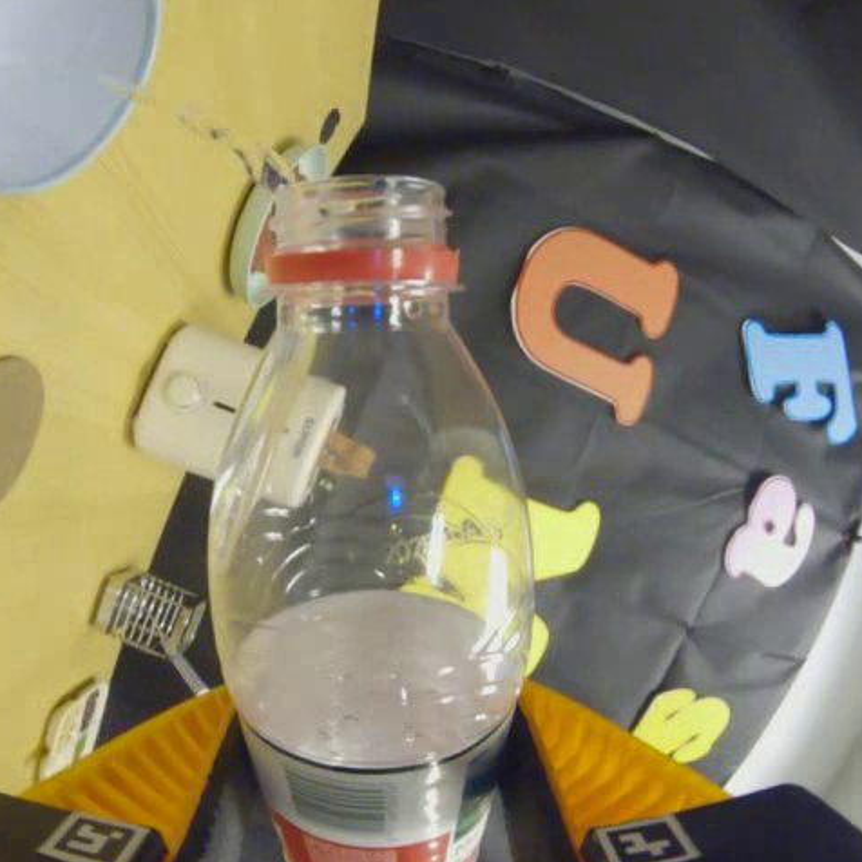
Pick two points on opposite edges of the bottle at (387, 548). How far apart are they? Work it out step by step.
Real size ≈ 5.4 cm
Opposite edges: (209, 548), (529, 548)
Size in pixels = 529 - 209 = 320 px
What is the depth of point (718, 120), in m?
0.821
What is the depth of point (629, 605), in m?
0.973
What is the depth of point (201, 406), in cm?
45.6
